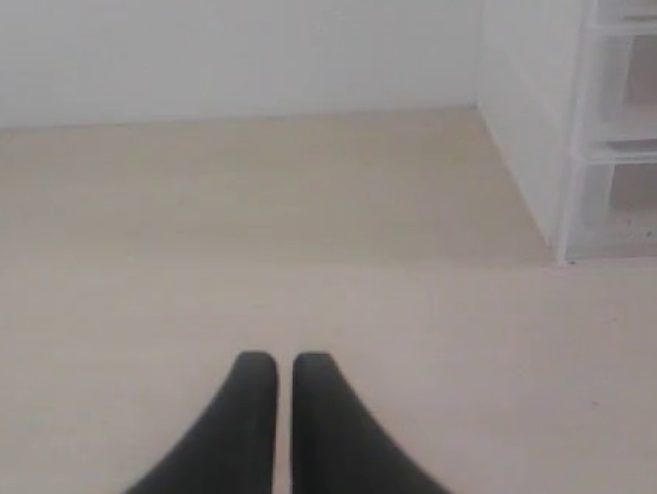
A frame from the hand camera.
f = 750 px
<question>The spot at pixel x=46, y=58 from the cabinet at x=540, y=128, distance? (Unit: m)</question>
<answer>0.444 m</answer>
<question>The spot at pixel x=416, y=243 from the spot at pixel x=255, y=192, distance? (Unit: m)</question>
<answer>0.148 m</answer>
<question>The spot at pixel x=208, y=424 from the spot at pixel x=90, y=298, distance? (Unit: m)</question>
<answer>0.425 m</answer>
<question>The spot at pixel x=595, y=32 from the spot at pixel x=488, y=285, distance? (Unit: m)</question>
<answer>0.159 m</answer>
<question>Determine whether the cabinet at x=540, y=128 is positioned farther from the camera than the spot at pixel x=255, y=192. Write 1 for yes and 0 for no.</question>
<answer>0</answer>
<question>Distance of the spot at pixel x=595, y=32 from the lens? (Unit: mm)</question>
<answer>423 mm</answer>
